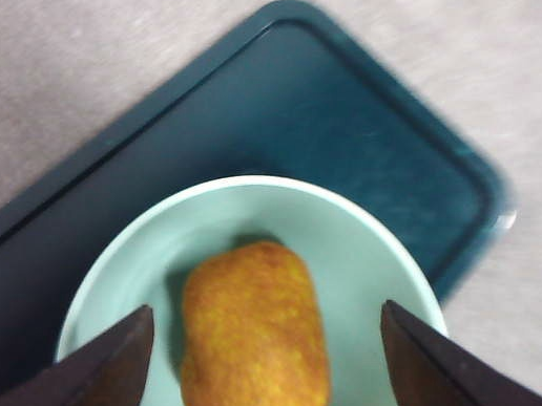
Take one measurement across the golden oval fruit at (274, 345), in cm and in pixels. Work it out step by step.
True size ≈ 5.2 cm
Edge pixels: (184, 345), (325, 345)
Size in pixels = 325 - 184 = 141 px
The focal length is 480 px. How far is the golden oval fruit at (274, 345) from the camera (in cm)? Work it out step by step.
Distance from the camera = focal length × true size / size in pixels = 480 × 5.2 / 141 = 17.7 cm
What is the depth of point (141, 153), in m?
0.221
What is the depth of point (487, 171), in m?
0.240
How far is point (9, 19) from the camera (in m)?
0.234
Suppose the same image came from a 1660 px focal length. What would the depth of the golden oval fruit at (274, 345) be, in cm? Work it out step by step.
Distance from the camera = focal length × true size / size in pixels = 1660 × 5.2 / 141 = 61.2 cm
